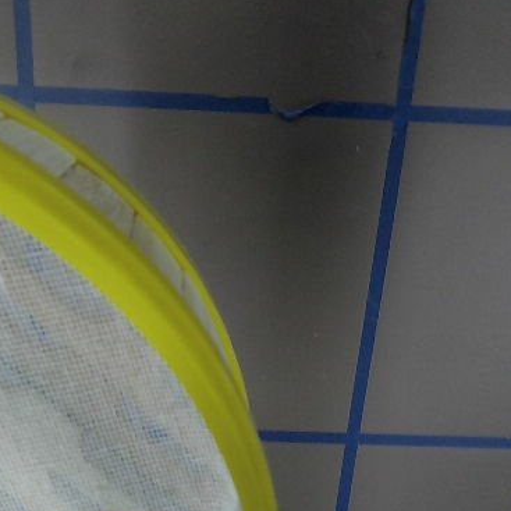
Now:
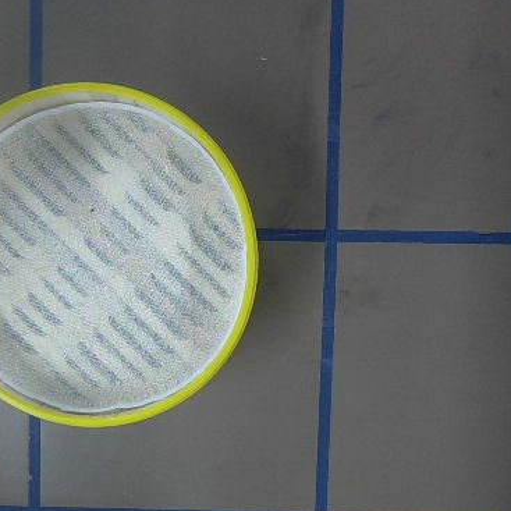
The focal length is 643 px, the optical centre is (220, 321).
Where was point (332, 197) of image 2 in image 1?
[23, 39]
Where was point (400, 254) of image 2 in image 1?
[117, 121]
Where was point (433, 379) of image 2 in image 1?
hidden
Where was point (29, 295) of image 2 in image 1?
out of view
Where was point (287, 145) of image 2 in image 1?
out of view
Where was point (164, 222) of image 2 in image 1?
out of view
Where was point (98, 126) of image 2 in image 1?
out of view
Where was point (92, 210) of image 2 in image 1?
out of view
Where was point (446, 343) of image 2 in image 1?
[178, 235]
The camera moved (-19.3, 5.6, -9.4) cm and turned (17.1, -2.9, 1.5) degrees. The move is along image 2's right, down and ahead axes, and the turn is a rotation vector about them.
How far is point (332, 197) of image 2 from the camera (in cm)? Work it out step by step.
In image 1: (23, 39)
Lens distortion: small
Without the rotation = (23, 39) rotated by (-17.1, 2.9, -1.5) degrees = (68, 253)
Disparity in x = 68 - 332 = -264 px
Pixels from centre = 68 - 220 = -152 px
Depth = (focal length * move right - pixels from centre * move ahead) / disparity = (643 * (-19.3) - (-152) * (-9.4)) / (-264) = (-12409.9 - 1428.8) / (-264) = -13838.7 / (-264) = 52.4 cm
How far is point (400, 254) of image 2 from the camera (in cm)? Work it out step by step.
In image 1: (117, 121)
Lens distortion: small
Without the rotation = (117, 121) rotated by (-17.1, 2.9, -1.5) degrees = (152, 322)
Disparity in x = 152 - 400 = -248 px
Pixels from centre = 152 - 220 = -68 px
Depth = (focal length * move right - pixels from centre * move ahead) / disparity = (643 * (-19.3) - (-68) * (-9.4)) / (-248) = (-12409.9 - 639.2) / (-248) = -13049.1 / (-248) = 52.6 cm
